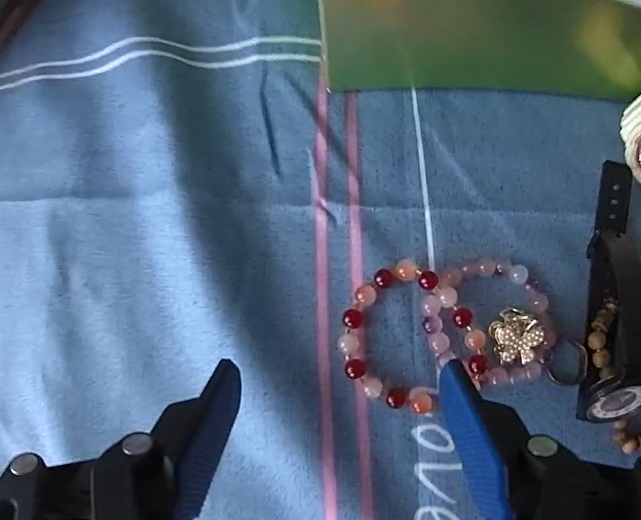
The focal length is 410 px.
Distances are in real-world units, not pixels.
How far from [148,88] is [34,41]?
172mm

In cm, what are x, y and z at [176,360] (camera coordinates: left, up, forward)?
(6.0, -4.1, 15.9)

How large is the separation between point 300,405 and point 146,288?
0.273ft

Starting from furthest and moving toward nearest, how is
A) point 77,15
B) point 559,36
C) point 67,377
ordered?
1. point 77,15
2. point 67,377
3. point 559,36

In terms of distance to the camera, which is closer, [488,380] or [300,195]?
[488,380]

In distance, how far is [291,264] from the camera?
16.6 centimetres

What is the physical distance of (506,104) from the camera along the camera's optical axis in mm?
180

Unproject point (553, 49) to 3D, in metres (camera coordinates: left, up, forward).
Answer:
(-0.105, 0.097, 0.146)

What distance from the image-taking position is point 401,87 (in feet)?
0.607

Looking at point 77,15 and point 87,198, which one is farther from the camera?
point 77,15

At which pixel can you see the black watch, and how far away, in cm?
(624,303), 12.3 cm

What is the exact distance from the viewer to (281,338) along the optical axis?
15.8 centimetres

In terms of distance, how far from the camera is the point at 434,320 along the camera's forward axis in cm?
15.2

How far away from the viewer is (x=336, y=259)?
0.165 meters

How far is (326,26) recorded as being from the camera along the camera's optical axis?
0.472ft

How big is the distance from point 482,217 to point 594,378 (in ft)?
0.281

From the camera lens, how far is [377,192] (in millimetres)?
172

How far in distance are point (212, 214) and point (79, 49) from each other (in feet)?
0.597
